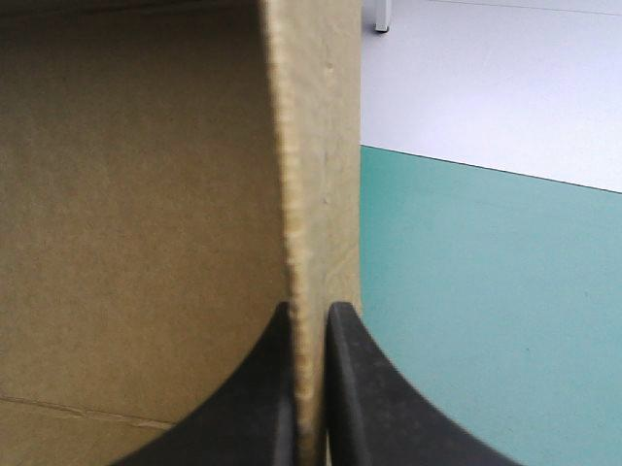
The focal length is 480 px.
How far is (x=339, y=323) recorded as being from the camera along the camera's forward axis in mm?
104

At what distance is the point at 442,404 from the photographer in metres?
0.444

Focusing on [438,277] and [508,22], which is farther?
[508,22]

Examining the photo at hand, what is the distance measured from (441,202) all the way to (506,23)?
1.739 feet

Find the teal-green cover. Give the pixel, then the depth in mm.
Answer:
(486, 320), 486 mm

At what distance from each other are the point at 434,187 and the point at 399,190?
43mm

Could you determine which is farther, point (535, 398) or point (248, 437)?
point (535, 398)

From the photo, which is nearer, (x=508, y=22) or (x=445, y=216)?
(x=445, y=216)

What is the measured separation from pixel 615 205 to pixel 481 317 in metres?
0.219

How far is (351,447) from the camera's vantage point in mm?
66

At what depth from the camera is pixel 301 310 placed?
0.274ft

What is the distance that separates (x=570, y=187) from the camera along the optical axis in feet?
1.881

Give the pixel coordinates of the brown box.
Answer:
(136, 213)

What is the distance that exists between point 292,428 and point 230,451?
0.012 meters

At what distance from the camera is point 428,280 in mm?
519

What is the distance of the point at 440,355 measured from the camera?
470mm

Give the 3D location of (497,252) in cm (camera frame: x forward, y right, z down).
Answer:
(53.1, 20.6, 4.7)

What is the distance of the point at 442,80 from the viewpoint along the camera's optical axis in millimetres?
849

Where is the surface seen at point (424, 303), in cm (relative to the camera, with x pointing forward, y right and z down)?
(50.3, 11.9, 9.7)
